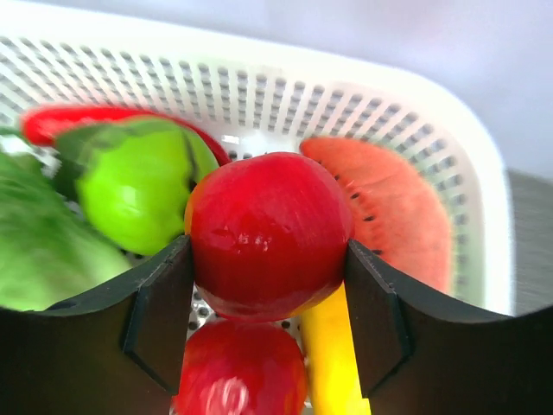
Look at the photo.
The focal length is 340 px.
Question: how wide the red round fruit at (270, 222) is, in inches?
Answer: 2.6 in.

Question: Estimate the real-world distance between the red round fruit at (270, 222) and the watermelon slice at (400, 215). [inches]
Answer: 4.3 in.

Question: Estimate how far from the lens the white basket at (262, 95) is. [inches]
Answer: 8.6 in.

